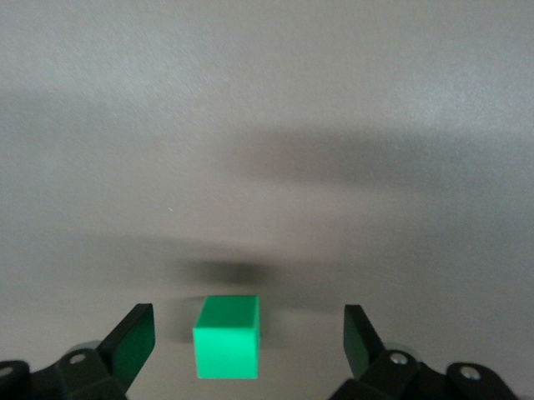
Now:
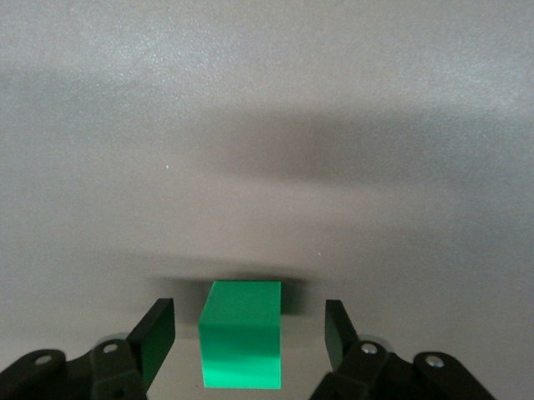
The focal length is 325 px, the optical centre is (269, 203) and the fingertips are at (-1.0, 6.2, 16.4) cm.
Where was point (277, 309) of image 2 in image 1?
[255, 320]
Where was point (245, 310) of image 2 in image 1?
[230, 320]
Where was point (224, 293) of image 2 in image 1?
[215, 307]
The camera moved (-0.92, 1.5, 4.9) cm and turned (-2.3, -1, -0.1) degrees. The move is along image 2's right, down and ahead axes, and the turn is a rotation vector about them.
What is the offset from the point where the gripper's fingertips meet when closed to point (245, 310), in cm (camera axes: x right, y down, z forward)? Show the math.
Same point in image 1: (230, 320)
Lens distortion: small
With the camera's turn undone = (230, 320) rotated by (2.3, 1, 0.1) degrees = (236, 305)
Shift in x = 236 - 245 = -9 px, too small to triangulate
Depth ≈ 14.6 cm
Right of the camera = (x - centre x) × depth / focal length = (245 - 269) × 14.6 / 325 = -1.1 cm
Down from the camera = (y - centre y) × depth / focal length = (310 - 203) × 14.6 / 325 = 4.8 cm
Offset = (right, down, depth) - fingertips = (-1.1, 4.8, 14.6) - (-1.0, 6.2, 16.4) = (-0.1, -1.4, -1.8) cm
Between the fingers? maybe
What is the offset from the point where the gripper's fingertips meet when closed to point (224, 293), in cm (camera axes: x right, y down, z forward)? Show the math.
Same point in image 1: (215, 307)
Lens distortion: small
With the camera's turn undone = (215, 307) rotated by (2.3, 1, 0.1) degrees = (221, 292)
Shift in x = 221 - 224 = -3 px, too small to triangulate
Depth ≈ 15.7 cm
Right of the camera = (x - centre x) × depth / focal length = (224 - 269) × 15.7 / 325 = -2.2 cm
Down from the camera = (y - centre y) × depth / focal length = (293 - 203) × 15.7 / 325 = 4.3 cm
Offset = (right, down, depth) - fingertips = (-2.2, 4.3, 15.7) - (-1.0, 6.2, 16.4) = (-1.2, -1.9, -0.7) cm
Between the fingers? no
